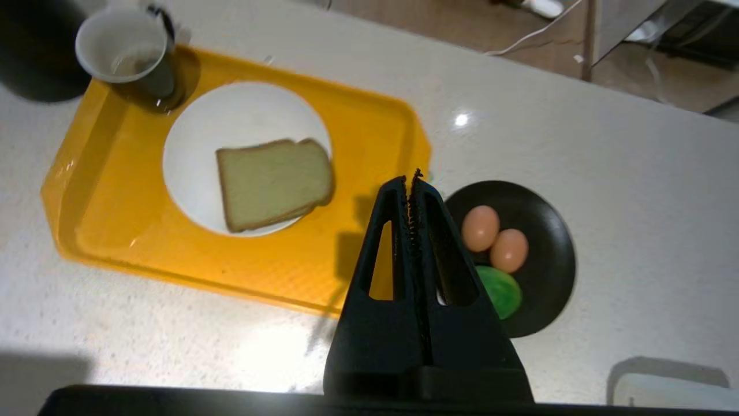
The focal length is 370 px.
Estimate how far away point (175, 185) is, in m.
0.44
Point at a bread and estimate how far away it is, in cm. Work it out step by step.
Position in the image: (275, 174)
Edges: (221, 191), (332, 175)
Apparent size = sqrt((332 - 221)^2 + (191 - 175)^2) = 112 px
Real size ≈ 13.1 cm
Depth = focal length * real size / apparent size = 370 * 13.1 / 112 = 43.3 cm
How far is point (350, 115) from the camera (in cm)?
51.1
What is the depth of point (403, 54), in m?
0.55
